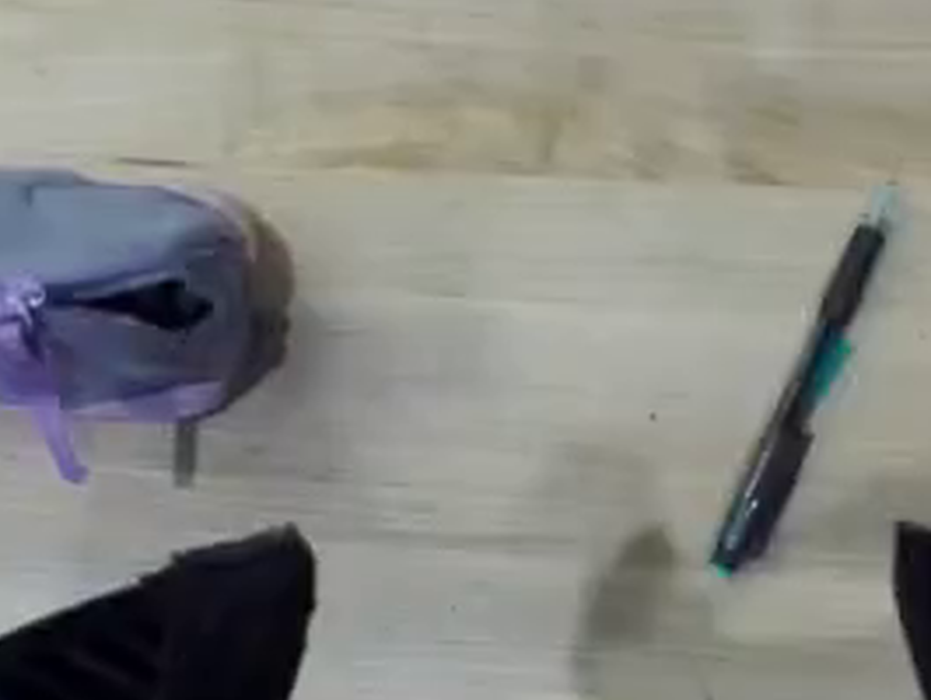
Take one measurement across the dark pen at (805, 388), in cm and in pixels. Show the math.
Physical size ≈ 14.3 cm
Opposite edges: (729, 572), (886, 194)
Apparent size = √((886 − 729)² + (572 − 194)²) = 409 px
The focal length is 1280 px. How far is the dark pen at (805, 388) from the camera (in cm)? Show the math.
Distance = focal length × physical size ÷ apparent size = 1280 × 14.3 ÷ 409 = 44.8 cm
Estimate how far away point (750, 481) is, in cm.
43.8
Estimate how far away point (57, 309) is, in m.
0.38
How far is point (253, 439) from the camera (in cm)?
46.6
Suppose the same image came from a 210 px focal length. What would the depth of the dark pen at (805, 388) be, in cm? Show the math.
Distance = focal length × physical size ÷ apparent size = 210 × 14.3 ÷ 409 = 7.3 cm
